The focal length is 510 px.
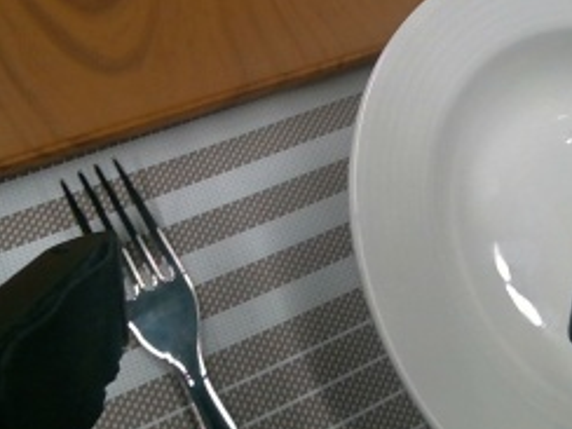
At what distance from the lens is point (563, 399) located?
164mm

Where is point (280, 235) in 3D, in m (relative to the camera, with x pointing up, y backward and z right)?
(-0.008, -0.182, -0.002)

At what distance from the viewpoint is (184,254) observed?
0.176 metres

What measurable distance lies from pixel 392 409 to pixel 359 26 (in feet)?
0.483

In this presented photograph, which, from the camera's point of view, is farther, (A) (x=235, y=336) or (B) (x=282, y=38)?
(B) (x=282, y=38)

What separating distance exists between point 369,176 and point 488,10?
8.1 cm

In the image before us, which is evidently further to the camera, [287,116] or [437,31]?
[287,116]

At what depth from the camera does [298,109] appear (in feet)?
0.645

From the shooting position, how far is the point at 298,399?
0.168m

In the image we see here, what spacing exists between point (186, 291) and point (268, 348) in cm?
3.3

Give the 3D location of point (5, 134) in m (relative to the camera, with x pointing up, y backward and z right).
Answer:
(0.027, -0.175, -0.095)

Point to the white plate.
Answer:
(512,116)

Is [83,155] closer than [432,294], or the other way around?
[432,294]

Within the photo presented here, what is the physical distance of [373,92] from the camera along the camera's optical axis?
0.532ft

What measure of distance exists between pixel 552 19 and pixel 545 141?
4.5cm

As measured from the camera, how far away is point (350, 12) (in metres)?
0.209

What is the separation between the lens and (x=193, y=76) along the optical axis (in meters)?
0.191

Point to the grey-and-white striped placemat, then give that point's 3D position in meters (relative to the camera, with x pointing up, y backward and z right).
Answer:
[301, 256], at (-0.015, -0.181, 0.006)

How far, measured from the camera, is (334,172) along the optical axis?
0.191m
